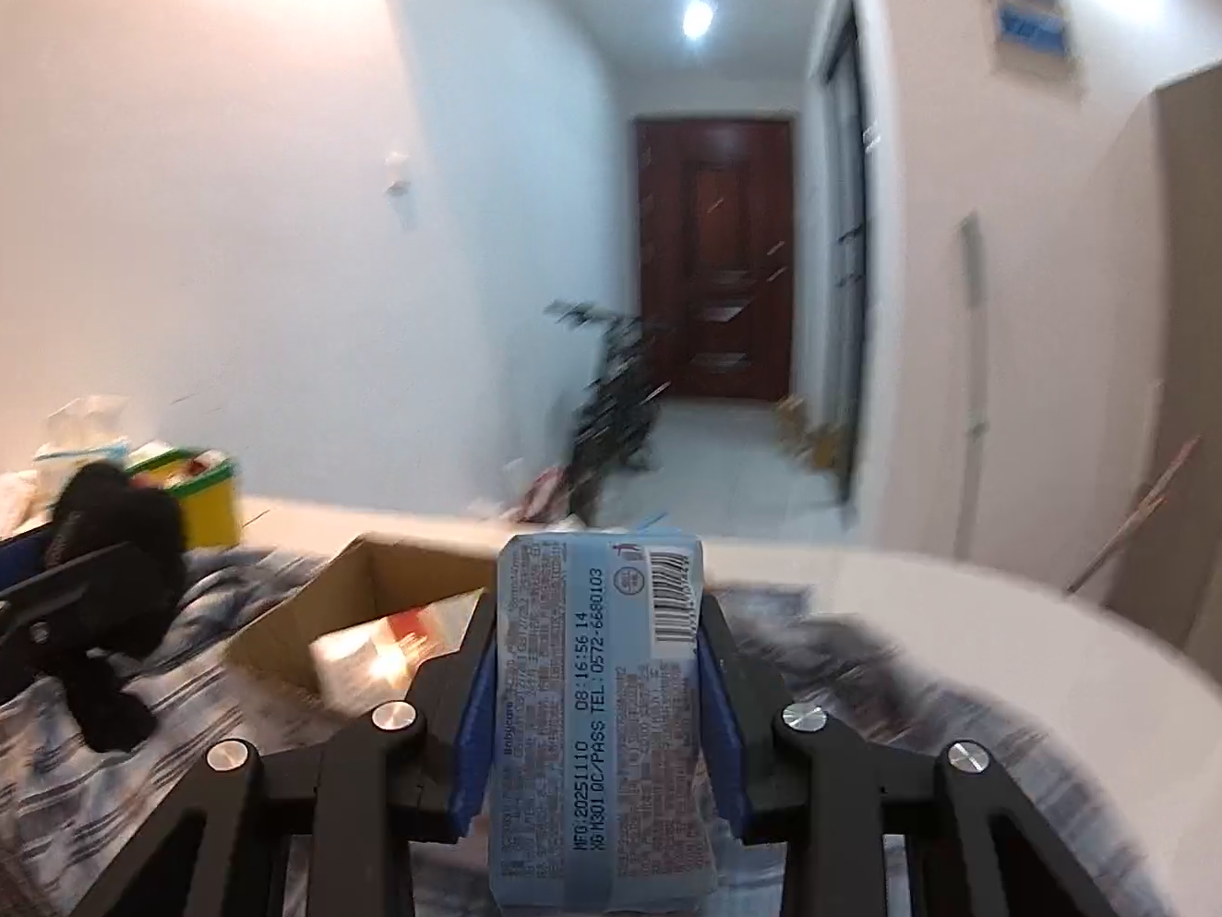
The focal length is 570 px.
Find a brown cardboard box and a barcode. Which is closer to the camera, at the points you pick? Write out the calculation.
Brown cardboard box: pixel (374, 578), depth ≈ 33.2 cm
Barcode: pixel (672, 590), depth ≈ 10.5 cm
Comparison: 10.5 < 33.2
Closer to the camera: barcode
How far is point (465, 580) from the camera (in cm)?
31.3
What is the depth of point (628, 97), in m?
3.540
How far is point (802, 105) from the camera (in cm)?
316.7
